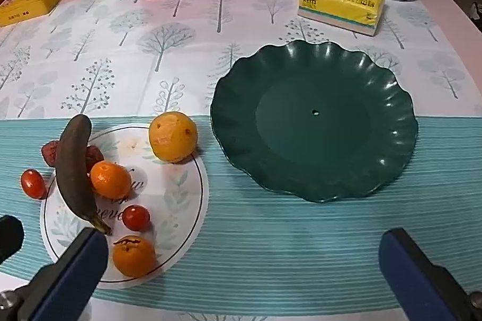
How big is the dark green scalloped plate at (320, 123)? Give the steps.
Actual size: about 23.5 cm
Edge pixels: (214, 93), (414, 146)
Size in the image = sqrt((414 - 214)^2 + (146 - 93)^2) = 207 px
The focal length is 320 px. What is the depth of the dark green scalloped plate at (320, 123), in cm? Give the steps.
Distance = focal length * actual size / size in the image = 320 * 23.5 / 207 = 36.3 cm
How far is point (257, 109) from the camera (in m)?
0.386
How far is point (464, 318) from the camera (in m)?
0.058
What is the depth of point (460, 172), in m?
0.316
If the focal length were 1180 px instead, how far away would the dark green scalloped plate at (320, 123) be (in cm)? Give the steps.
Distance = focal length * actual size / size in the image = 1180 * 23.5 / 207 = 134.0 cm
